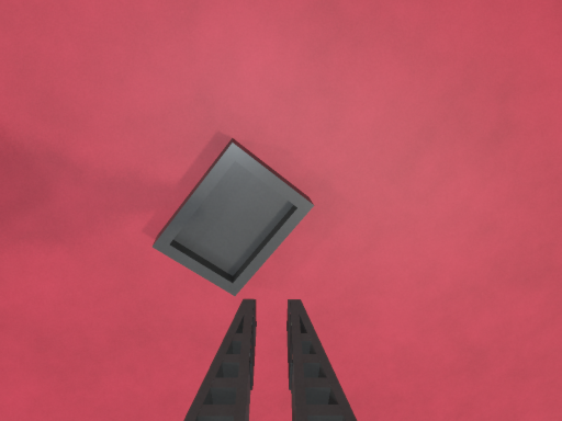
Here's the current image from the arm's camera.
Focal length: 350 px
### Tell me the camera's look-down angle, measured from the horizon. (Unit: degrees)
68

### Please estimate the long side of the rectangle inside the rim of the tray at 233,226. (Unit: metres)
0.067

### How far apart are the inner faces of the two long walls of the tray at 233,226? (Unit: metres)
0.049

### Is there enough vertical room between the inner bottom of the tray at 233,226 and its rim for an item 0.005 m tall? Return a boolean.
true

